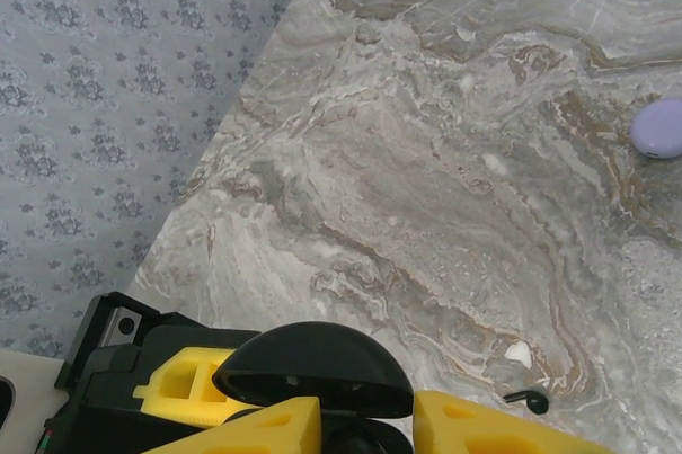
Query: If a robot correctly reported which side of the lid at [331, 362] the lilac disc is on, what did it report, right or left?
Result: right
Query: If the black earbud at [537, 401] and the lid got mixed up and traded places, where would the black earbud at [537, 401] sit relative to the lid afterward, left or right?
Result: left
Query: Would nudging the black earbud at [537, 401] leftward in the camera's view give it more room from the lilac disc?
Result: yes
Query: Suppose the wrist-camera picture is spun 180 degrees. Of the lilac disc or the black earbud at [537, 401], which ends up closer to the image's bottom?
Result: the lilac disc
